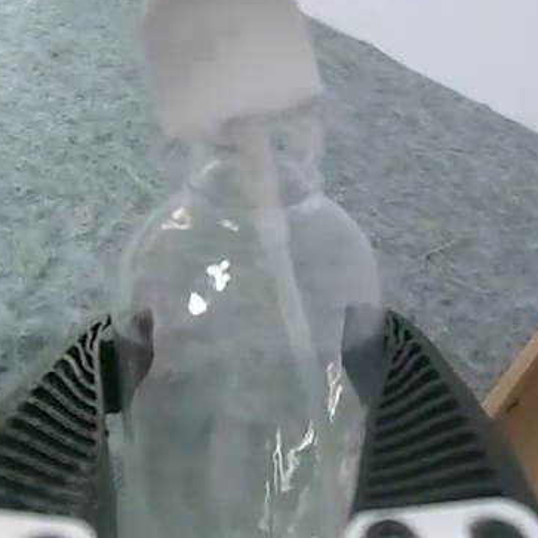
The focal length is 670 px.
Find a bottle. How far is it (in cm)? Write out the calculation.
Location: (245, 271)
Opposite edges: (117, 321), (380, 321)
Size in pixels = 380 − 117 = 263 px
Real size ≈ 4.5 cm
Distance from the camera = focal length × real size / size in pixels = 670 × 4.5 / 263 = 11.5 cm
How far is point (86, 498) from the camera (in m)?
0.083
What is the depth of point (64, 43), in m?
0.423
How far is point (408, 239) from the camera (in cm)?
35.0
